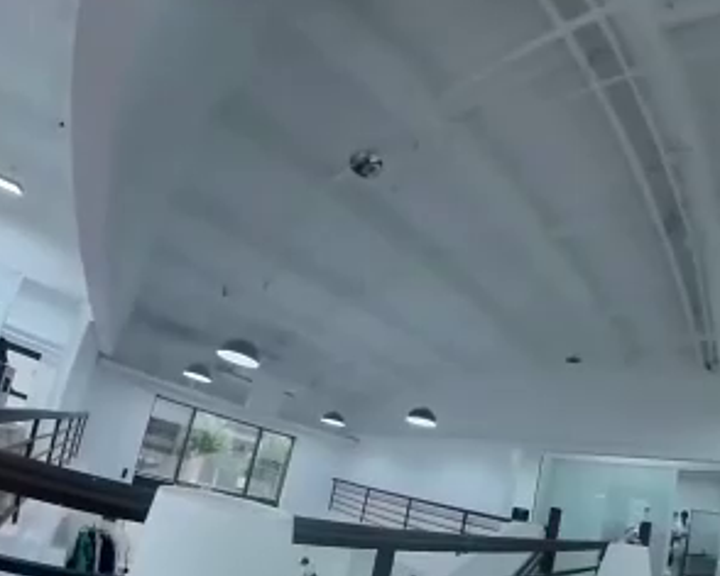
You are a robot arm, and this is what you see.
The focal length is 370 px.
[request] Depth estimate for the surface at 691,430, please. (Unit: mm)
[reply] 3440 mm
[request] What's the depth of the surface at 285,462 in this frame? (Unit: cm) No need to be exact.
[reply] 711 cm
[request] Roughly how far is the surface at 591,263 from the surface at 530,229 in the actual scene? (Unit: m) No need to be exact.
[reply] 0.77 m
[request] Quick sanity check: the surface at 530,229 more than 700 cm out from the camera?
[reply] No
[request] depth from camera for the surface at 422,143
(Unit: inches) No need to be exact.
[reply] 122 in
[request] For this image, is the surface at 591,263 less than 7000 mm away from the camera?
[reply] Yes
